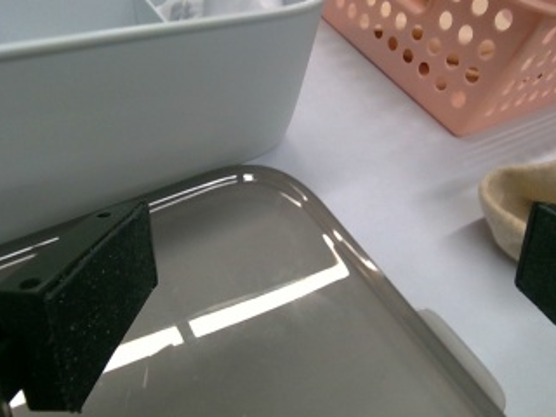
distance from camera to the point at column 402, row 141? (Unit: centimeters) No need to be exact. 21 cm
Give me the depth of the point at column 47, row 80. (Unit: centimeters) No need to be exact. 10 cm
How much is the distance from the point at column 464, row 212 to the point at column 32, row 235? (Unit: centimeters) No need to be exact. 19 cm
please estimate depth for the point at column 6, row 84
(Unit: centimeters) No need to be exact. 10 cm
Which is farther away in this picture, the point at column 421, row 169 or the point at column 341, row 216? the point at column 421, row 169
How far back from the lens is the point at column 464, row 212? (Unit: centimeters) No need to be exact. 19 cm
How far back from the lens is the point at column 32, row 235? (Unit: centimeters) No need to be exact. 14 cm
